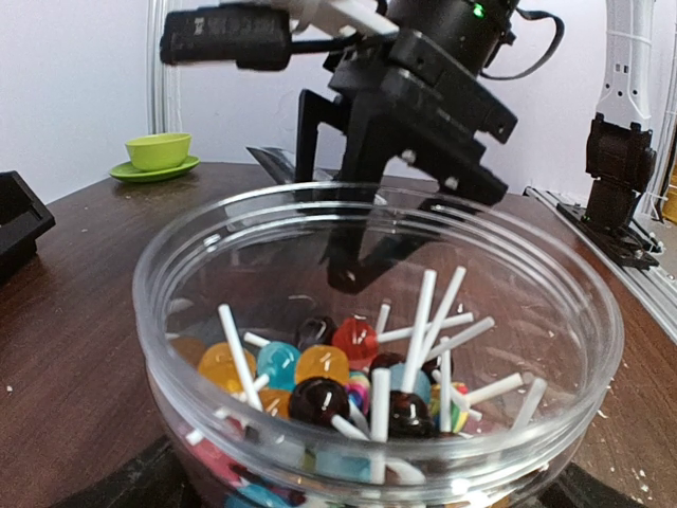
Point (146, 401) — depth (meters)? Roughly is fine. The camera is 0.14 meters from point (146, 401).
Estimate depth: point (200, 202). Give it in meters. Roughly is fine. It's 0.38 meters away.
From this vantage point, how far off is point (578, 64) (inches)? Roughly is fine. Approximately 18 inches.
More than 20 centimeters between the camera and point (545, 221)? Yes.
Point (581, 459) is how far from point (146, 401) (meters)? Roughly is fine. 0.20 meters
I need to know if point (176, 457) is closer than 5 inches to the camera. Yes.
